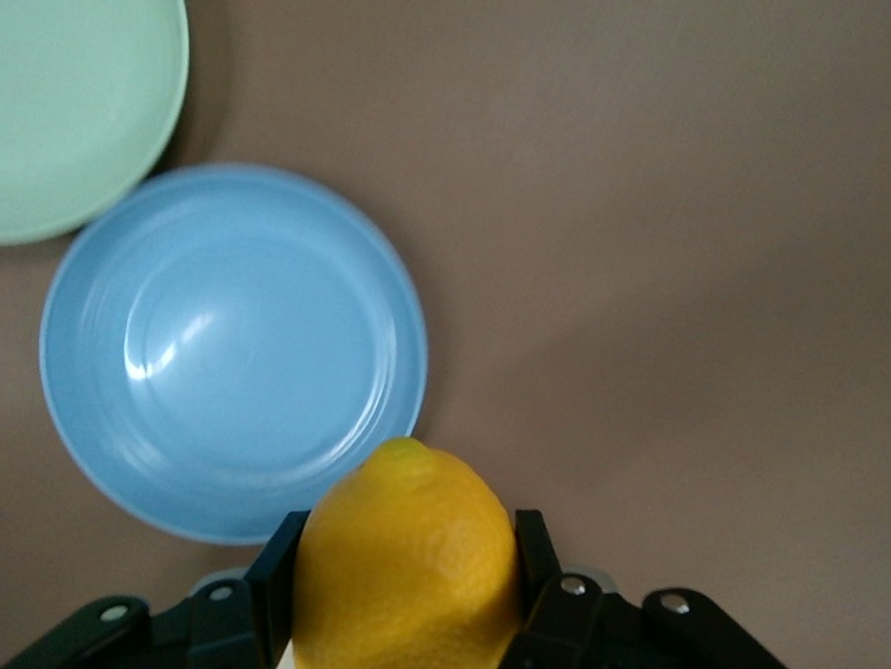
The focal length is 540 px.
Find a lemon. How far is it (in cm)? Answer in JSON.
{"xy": [407, 567], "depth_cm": 11.3}
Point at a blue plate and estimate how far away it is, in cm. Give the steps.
Position in the image: (233, 337)
Opposite edges: (74, 459), (379, 232)
Span in pixels = sqrt((379 - 74)**2 + (459 - 232)**2) = 380 px
Real span ~ 19.7 cm
Distance from the camera = focal length * real span / span in pixels = 540 * 19.7 / 380 = 28.0 cm
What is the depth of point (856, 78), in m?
0.306
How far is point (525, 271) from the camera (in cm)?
30.8
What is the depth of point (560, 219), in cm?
30.6
